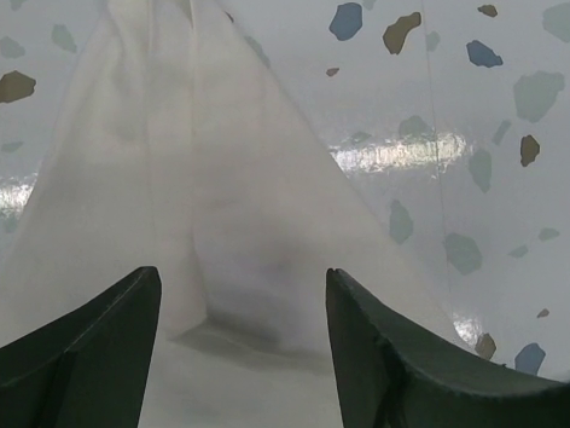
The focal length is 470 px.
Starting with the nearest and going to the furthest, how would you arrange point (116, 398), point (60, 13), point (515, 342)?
point (116, 398) < point (60, 13) < point (515, 342)

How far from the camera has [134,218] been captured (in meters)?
0.179

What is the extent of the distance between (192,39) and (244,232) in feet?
0.252

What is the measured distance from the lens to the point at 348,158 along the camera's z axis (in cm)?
18.6

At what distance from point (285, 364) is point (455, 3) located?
0.158m

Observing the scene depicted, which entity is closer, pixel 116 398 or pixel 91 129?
pixel 116 398

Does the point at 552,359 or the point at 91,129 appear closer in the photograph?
the point at 91,129

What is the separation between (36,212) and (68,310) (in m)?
0.039

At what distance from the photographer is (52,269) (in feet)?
0.580

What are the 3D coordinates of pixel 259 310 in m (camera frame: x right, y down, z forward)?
(-0.010, 0.038, 0.186)

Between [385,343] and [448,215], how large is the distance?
0.116 metres

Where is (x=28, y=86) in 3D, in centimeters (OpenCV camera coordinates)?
(-9.7, -4.8, 17.2)

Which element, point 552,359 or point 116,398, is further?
point 552,359

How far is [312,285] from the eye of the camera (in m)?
0.187

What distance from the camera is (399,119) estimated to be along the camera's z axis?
0.187 metres

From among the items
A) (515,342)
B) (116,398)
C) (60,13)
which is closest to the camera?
(116,398)

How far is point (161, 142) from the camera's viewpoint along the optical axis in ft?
0.584

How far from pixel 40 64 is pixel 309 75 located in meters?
0.103

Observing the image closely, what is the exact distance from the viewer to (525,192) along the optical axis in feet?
0.635

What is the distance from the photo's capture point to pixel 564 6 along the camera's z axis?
7.50 inches

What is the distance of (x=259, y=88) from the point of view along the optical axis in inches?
7.10

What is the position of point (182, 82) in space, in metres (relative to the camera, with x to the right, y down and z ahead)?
(-0.039, -0.050, 0.177)

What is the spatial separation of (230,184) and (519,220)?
0.388 feet
